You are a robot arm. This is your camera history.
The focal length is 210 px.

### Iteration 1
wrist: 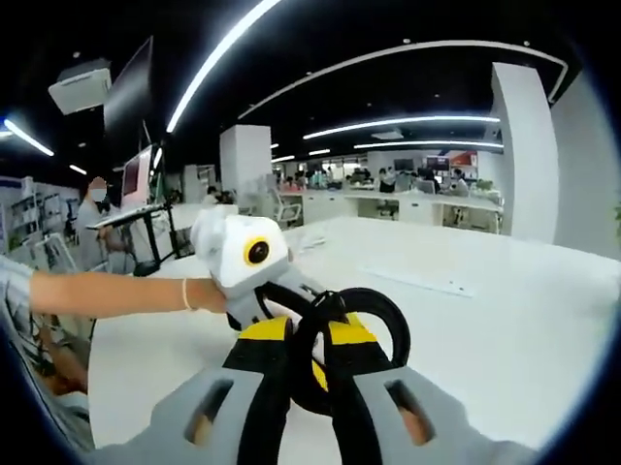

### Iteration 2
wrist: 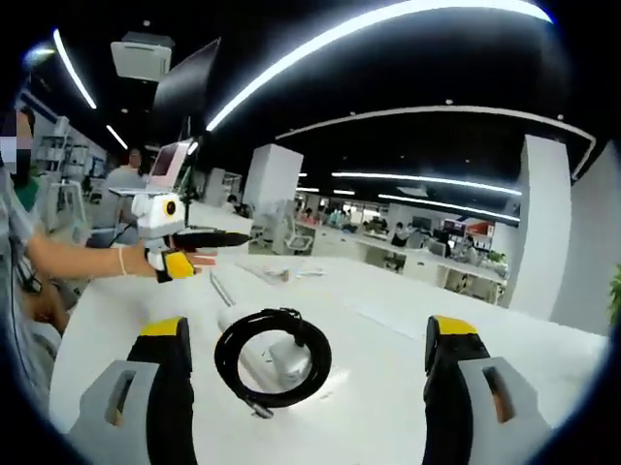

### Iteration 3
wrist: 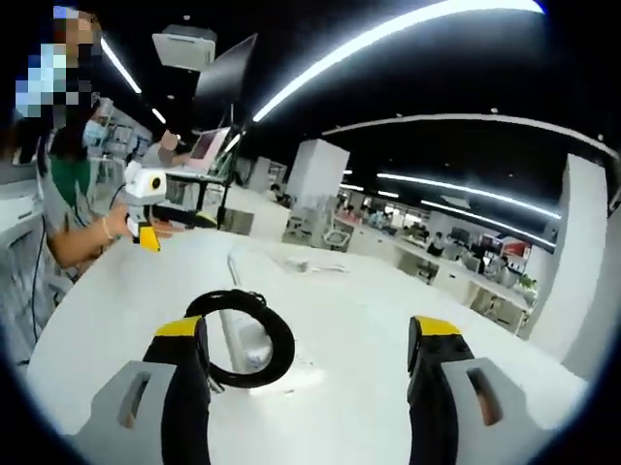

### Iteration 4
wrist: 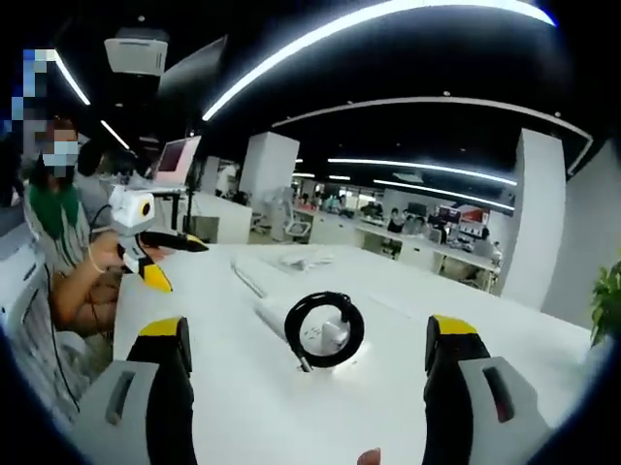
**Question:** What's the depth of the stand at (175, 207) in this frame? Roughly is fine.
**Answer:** Seen from the camera, the stand at (175, 207) lies at a depth of 91 cm.

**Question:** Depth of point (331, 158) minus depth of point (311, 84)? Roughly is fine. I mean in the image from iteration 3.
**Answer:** With point (311, 84) set to zero depth, point (331, 158) sits at 201 cm.

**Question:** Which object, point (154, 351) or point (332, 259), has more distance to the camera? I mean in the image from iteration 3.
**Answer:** Ranking point (154, 351) and point (332, 259) by depth, the farther comes out as point (332, 259).

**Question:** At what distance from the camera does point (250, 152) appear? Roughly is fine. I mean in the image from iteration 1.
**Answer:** Point (250, 152) sits 448 cm from the camera.

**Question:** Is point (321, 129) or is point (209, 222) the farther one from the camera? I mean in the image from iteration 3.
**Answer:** Between point (209, 222) and point (321, 129), the one that lies farther from the camera is point (321, 129).

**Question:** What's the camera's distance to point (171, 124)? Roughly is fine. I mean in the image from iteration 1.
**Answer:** Point (171, 124) lies at roughly 328 cm from the camera.

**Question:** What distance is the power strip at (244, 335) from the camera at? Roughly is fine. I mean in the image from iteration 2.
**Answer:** The distance between the camera and the power strip at (244, 335) comes out to 13 cm.

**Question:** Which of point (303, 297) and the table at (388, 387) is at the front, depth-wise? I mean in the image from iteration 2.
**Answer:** The nearer to the camera, of point (303, 297) and the table at (388, 387), is the table at (388, 387).

